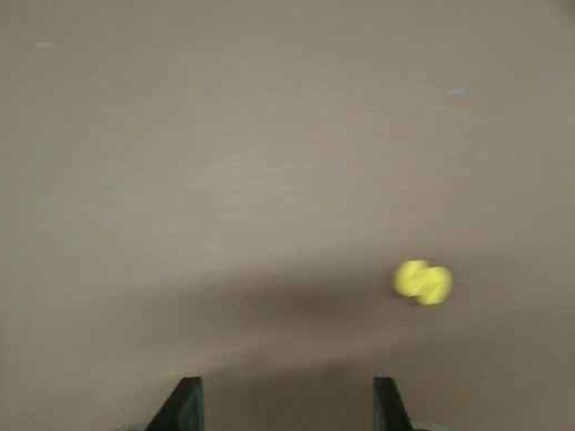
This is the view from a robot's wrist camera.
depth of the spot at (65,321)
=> 0.223 meters
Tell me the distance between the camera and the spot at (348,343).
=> 0.224 meters
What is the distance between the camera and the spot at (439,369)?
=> 0.224 meters
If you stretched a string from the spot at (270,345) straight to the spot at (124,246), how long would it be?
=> 0.091 meters
